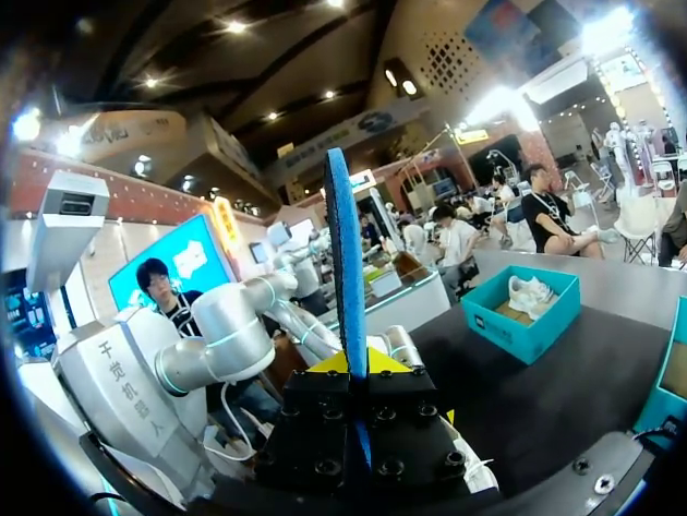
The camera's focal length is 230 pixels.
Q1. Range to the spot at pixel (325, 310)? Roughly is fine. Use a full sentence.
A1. From where the picture was taken, the spot at pixel (325, 310) is about 2.1 m away.

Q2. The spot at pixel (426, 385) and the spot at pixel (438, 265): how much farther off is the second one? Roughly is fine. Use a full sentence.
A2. The front-to-back separation from the spot at pixel (426, 385) back to the spot at pixel (438, 265) is 2.4 m.

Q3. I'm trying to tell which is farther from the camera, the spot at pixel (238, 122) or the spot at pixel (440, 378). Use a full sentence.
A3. Of the spot at pixel (238, 122) and the spot at pixel (440, 378), the camera is farther from the spot at pixel (238, 122).

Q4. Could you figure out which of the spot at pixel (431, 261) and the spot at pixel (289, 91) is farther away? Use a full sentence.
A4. Comparing the spot at pixel (431, 261) with the spot at pixel (289, 91), the object at greater depth is the spot at pixel (289, 91).

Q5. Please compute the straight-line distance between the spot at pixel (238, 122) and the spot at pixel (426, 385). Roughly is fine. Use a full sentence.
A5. As the crow flies, the spot at pixel (238, 122) to the spot at pixel (426, 385) is 6.8 m.

